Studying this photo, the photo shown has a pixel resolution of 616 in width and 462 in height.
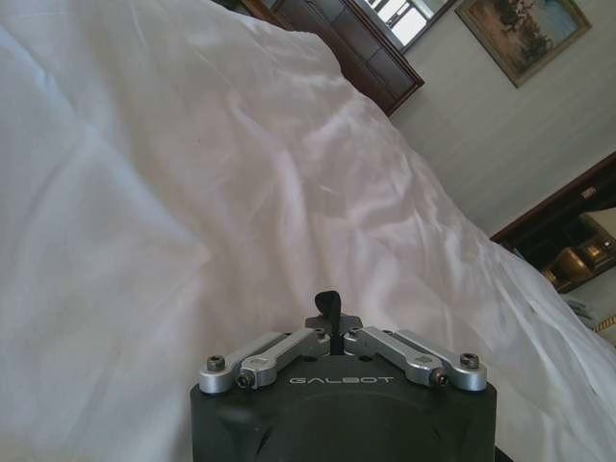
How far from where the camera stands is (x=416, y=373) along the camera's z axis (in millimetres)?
123

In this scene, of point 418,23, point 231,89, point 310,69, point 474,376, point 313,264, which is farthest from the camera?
point 418,23

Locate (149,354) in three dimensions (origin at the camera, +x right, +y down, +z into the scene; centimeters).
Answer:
(-5.7, 4.2, 13.4)

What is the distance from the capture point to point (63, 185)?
14.7 centimetres

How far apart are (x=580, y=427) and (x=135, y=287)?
0.688 metres

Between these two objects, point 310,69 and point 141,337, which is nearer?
point 141,337

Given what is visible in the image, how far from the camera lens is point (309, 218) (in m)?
0.308

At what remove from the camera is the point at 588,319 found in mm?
1991

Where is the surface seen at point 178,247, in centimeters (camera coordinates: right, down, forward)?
(-6.1, 0.6, 17.6)

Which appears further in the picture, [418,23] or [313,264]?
[418,23]

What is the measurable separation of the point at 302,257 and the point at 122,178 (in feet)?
0.434

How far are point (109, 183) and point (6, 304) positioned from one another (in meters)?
0.068

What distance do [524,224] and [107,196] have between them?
12.116ft

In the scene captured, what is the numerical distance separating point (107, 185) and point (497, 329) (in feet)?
1.817

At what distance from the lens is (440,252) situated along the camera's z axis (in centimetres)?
59.5

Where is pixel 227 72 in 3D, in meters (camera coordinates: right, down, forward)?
(-0.082, -0.164, 0.380)

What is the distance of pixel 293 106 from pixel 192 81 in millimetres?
258

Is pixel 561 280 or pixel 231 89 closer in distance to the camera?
pixel 231 89

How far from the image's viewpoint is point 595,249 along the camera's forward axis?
2203mm

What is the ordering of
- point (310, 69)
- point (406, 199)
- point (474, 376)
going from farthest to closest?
point (310, 69) → point (406, 199) → point (474, 376)

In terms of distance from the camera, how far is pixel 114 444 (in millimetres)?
110

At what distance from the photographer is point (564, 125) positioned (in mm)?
3035

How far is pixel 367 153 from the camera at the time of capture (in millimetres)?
649
